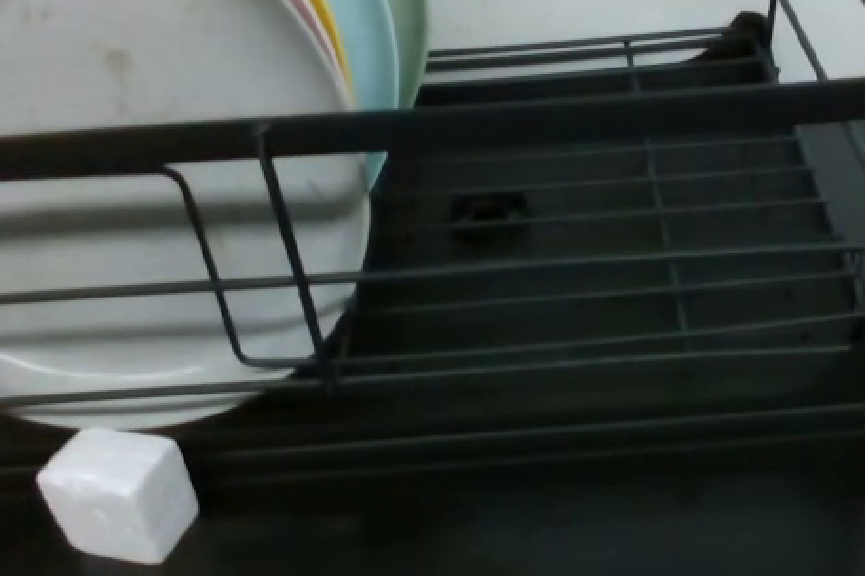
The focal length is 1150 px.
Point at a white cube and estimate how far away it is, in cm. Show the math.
Position in the image: (118, 491)
Opposite edges: (108, 558), (126, 432)
Apparent size = √((126 - 108)² + (558 - 432)²) = 127 px
True size ≈ 4.2 cm
Depth = focal length · true size / apparent size = 1150 · 4.2 / 127 = 38.0 cm
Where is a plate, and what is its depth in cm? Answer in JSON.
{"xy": [111, 35], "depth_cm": 38.1}
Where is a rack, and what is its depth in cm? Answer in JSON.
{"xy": [634, 280], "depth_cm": 48.2}
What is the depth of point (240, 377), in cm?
42.6
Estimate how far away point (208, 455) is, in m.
0.405
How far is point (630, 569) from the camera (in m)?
0.375
